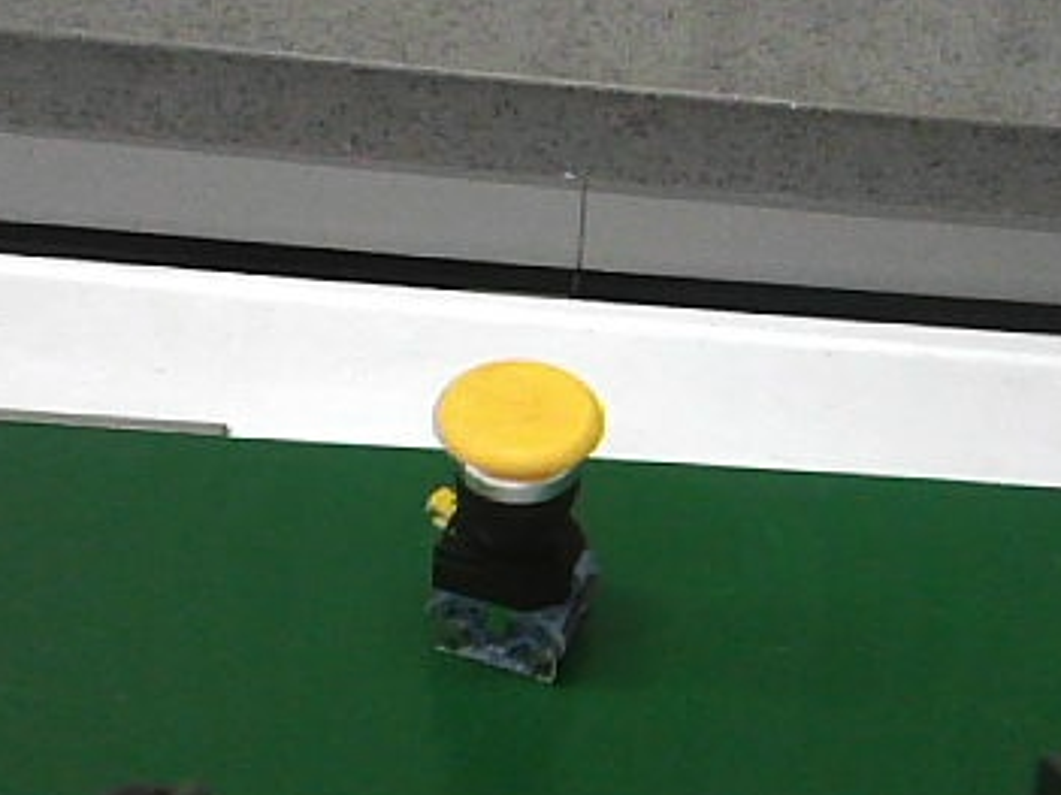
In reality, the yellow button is four centimetres wide.
